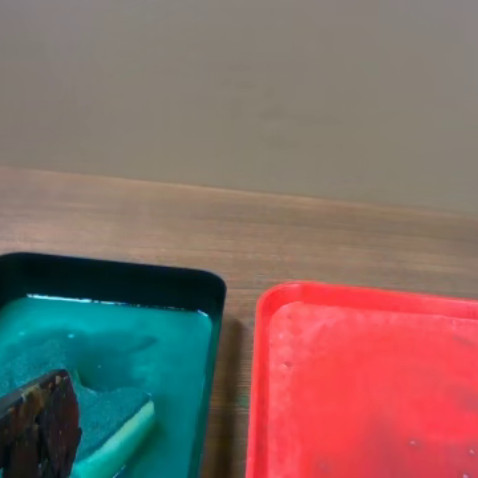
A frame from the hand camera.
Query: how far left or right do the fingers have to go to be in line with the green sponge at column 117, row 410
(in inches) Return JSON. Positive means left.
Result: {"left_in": 4.0}
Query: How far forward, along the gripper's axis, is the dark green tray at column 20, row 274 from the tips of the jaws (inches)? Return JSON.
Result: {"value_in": 8.9}
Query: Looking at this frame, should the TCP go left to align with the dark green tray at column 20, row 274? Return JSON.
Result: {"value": true}
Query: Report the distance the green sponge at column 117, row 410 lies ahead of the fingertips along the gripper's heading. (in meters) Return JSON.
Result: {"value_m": 0.106}
